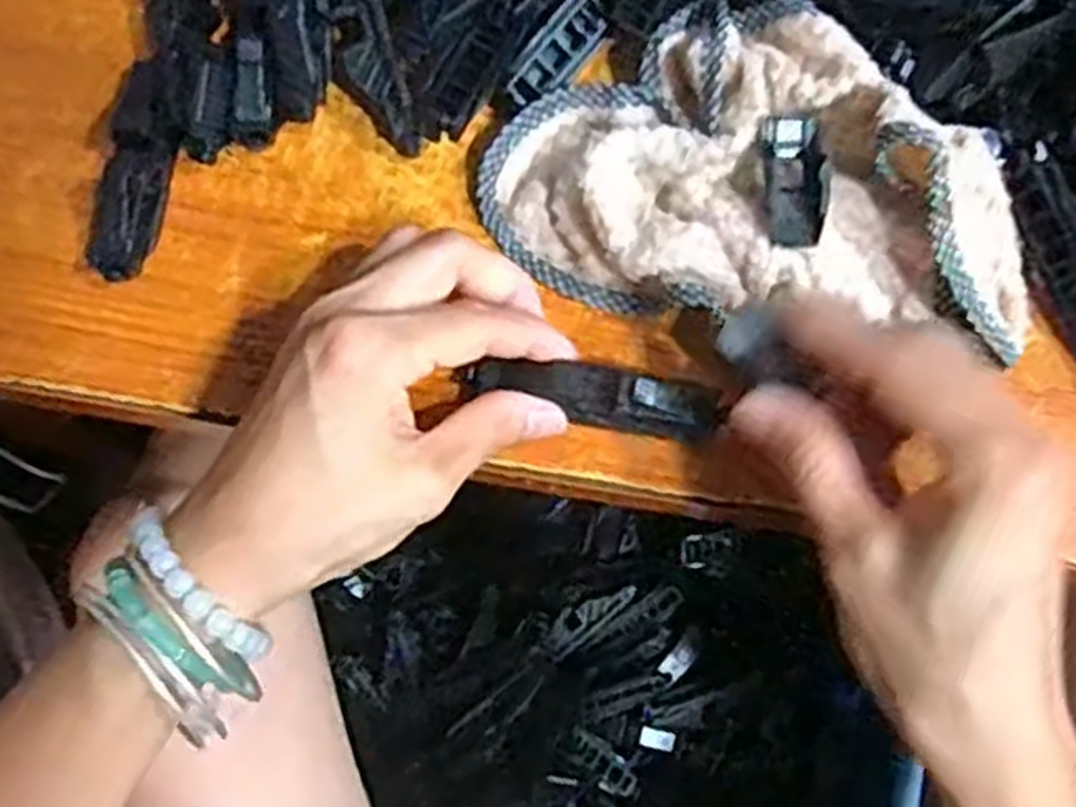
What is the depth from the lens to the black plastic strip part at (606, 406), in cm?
33.0
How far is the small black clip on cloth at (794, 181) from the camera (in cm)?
33.0
